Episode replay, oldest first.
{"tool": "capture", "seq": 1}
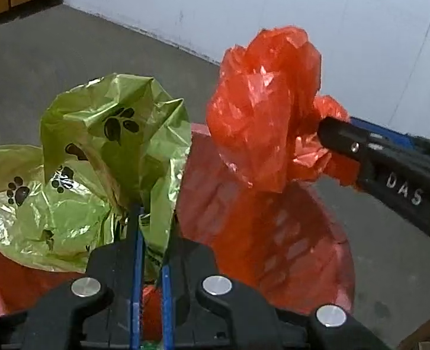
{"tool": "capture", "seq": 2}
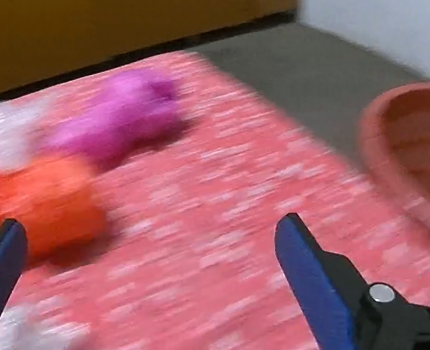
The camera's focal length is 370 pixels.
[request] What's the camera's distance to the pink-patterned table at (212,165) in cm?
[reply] 32.4 centimetres.
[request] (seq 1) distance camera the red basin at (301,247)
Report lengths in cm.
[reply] 31.6 centimetres.
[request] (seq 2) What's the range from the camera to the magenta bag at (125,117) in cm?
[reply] 32.3 centimetres.
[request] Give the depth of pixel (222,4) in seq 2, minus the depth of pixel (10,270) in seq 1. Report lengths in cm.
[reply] 151.6 centimetres.
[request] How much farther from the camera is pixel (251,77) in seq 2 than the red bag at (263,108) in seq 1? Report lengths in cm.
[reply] 135.3 centimetres.
